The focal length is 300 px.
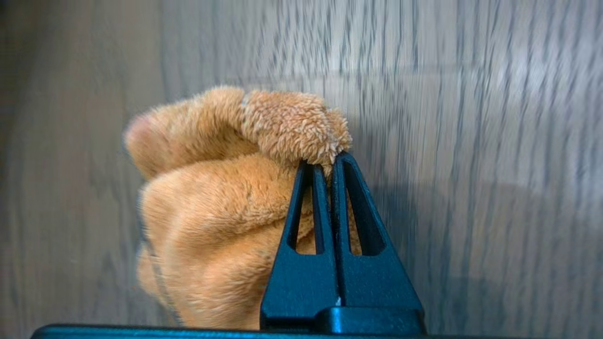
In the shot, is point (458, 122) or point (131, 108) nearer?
point (458, 122)

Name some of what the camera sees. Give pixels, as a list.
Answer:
- cloth [212, 211]

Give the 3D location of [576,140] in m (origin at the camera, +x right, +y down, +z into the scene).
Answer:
(0.121, -0.014, 0.133)

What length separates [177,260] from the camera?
0.434 feet

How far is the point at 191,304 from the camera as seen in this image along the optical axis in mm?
130

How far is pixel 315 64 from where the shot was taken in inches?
6.66

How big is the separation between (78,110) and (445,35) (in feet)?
0.88

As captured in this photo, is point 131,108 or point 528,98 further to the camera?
point 131,108

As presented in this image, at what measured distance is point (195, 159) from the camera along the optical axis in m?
0.14

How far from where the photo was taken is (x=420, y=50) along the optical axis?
0.15m

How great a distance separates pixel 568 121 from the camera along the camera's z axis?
0.13 m

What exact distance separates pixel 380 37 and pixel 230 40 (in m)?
0.09

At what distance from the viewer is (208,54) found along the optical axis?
0.20 meters

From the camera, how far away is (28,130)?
0.25m

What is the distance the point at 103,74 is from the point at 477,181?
26.7cm

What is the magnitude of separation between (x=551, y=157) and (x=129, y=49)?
26.7 cm

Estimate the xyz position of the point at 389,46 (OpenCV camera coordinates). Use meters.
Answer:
(0.044, -0.063, 0.154)
